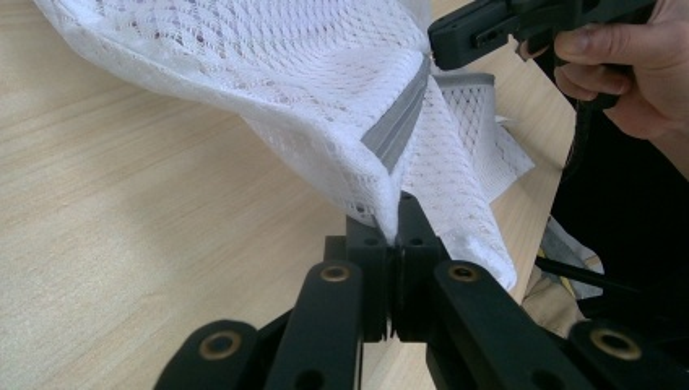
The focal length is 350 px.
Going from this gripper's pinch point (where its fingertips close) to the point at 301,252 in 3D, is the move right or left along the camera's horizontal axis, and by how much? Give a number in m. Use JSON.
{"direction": "left", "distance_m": 0.030}

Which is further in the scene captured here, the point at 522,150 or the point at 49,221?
the point at 522,150

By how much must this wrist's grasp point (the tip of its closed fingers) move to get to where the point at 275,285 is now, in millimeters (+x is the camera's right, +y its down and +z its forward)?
(-39, 31, 39)

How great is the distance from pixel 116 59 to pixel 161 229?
6.2 centimetres

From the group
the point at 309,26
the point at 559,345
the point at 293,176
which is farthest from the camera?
the point at 309,26

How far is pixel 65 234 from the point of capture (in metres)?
0.120

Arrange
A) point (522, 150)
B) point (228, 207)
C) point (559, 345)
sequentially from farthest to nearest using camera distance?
point (522, 150) → point (228, 207) → point (559, 345)

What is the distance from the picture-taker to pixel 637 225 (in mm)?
1550

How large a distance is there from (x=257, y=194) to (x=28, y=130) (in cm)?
8.6

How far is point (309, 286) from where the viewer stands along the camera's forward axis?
6.9 centimetres

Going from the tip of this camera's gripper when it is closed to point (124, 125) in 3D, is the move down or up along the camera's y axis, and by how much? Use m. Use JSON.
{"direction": "up", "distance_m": 0.036}

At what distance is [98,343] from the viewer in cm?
11.2

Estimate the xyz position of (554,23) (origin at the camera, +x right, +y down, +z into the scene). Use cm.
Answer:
(11.1, -9.0, 18.4)

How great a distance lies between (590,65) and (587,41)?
36 millimetres

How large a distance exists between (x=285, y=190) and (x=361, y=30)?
12.1 centimetres

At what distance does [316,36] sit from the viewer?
0.695 ft

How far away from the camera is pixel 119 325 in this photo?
11.7cm

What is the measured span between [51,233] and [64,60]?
7.4cm

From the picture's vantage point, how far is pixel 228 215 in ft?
0.505

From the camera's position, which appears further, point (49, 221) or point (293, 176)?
point (293, 176)

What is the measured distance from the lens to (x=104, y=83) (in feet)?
0.488

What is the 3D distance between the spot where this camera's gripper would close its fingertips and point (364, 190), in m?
0.022

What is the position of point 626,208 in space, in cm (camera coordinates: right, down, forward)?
(125.4, 6.0, 155.6)

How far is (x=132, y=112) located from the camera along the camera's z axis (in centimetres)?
15.0

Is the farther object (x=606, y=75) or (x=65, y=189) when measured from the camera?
(x=606, y=75)

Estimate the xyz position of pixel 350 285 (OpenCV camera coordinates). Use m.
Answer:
(0.001, 0.018, 0.069)

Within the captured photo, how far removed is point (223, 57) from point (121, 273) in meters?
0.105
